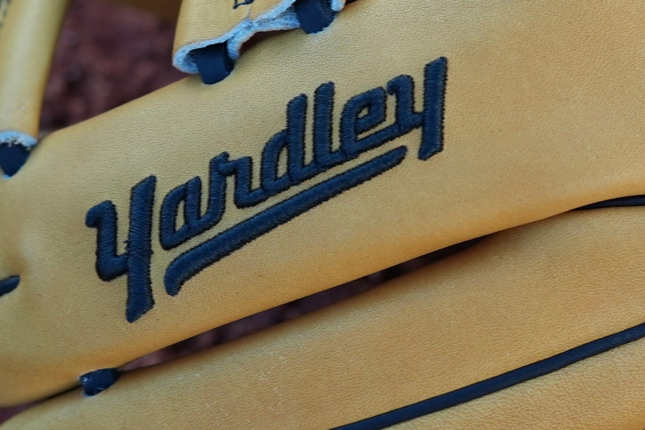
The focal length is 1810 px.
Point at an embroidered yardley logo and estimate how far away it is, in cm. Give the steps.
Position in the image: (265, 182)
Endpoints: (97, 272), (445, 90)
Span in the image = √((445 - 97)² + (272 - 90)²) = 393 px
Physical span ≈ 7.4 cm
Distance = focal length · physical span / span in the image = 1810 · 7.4 / 393 = 34.1 cm
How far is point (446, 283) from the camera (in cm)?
35.1
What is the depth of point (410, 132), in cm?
34.1
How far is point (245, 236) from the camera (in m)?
0.344
